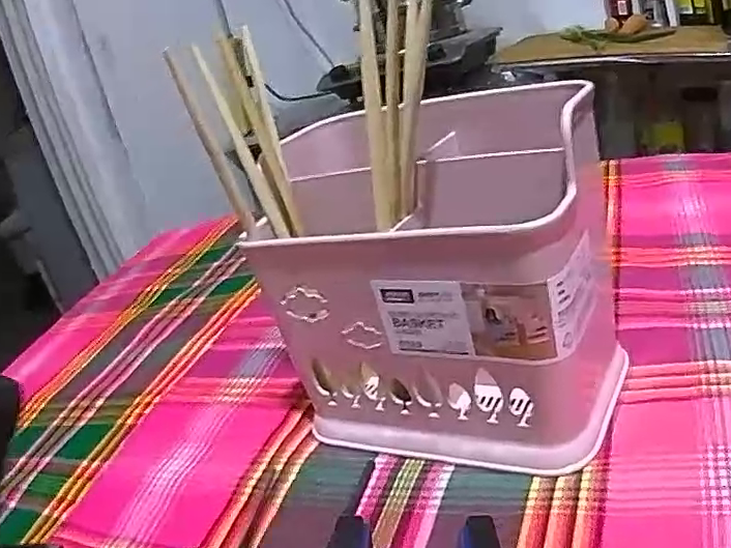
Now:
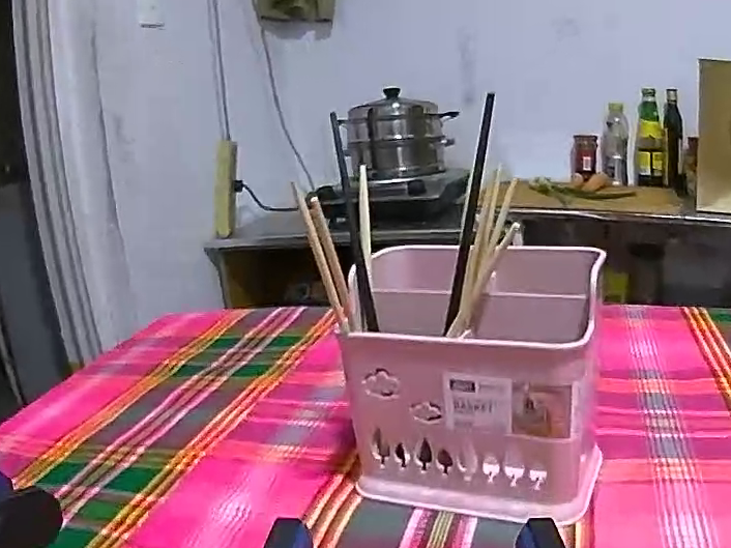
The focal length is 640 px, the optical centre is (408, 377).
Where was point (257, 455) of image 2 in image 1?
[212, 395]
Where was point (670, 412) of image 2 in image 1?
[721, 292]
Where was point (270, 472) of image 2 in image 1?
[222, 416]
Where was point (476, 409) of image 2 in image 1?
[423, 326]
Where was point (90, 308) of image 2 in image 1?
[110, 232]
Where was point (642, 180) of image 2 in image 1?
[684, 20]
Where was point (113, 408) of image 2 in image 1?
[86, 354]
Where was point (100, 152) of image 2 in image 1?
[92, 77]
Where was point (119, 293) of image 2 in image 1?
[136, 212]
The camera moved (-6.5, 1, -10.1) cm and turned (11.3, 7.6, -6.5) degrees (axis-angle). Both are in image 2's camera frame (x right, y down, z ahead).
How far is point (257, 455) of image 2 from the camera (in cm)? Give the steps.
Match in image 1: (212, 395)
Lens distortion: too large to triangulate
Depth ~ 46.0 cm
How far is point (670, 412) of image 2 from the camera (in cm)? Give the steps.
Match in image 1: (721, 292)
Lens distortion: too large to triangulate
Depth ~ 46.2 cm
